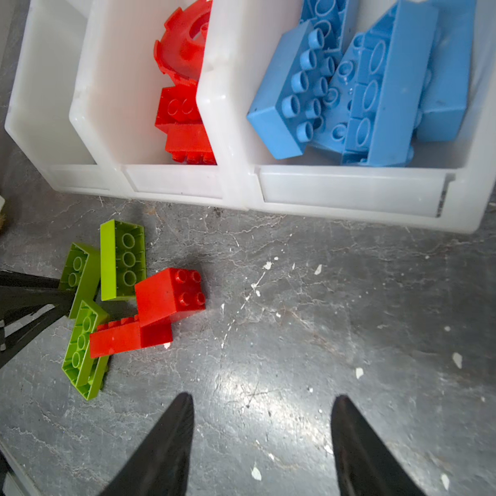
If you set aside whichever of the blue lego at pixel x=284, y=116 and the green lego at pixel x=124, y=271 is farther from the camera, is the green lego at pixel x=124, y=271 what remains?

No.

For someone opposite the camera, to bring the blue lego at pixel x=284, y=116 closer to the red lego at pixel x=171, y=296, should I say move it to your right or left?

Right.

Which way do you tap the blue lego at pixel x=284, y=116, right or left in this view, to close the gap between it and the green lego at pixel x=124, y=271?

Left.

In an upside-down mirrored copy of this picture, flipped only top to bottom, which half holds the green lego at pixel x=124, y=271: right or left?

Left.

